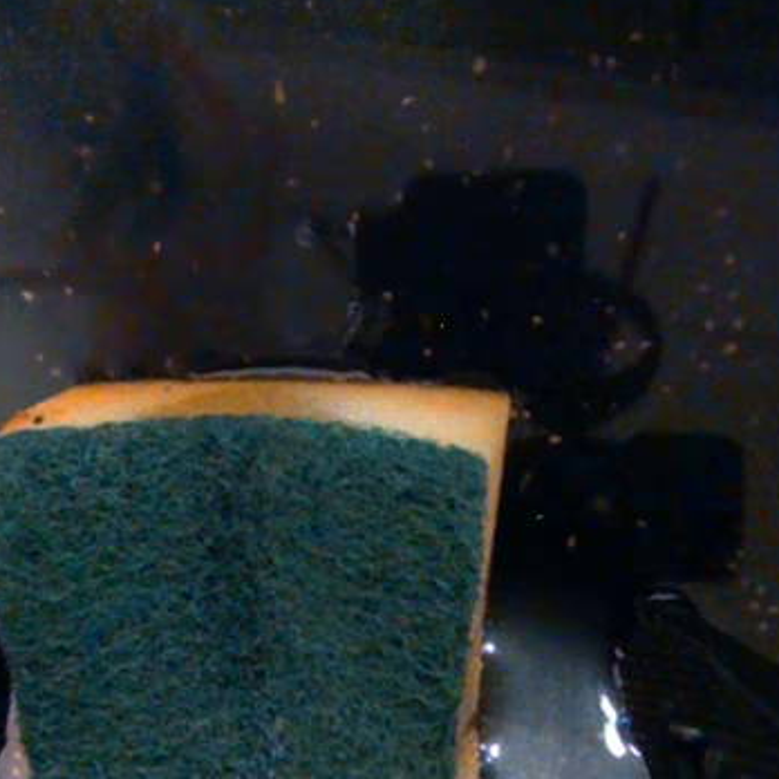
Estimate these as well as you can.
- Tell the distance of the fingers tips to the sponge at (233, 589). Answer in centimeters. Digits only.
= 1.9
